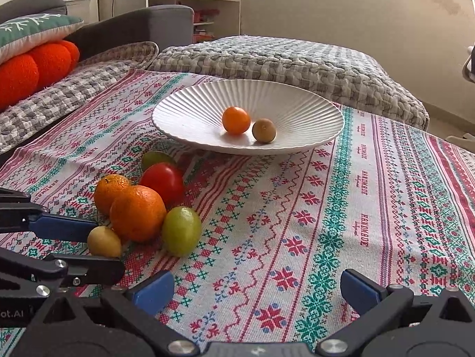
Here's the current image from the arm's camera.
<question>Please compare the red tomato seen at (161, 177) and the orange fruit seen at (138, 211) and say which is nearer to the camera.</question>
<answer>orange fruit</answer>
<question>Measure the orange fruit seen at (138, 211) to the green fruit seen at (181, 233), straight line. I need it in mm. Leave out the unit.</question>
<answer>31</answer>
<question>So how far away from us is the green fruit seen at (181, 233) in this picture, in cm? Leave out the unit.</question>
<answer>15.6</answer>
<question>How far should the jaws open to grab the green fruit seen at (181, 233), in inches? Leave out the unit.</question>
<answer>1.0</answer>
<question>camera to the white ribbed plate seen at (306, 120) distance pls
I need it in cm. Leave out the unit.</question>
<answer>28.8</answer>
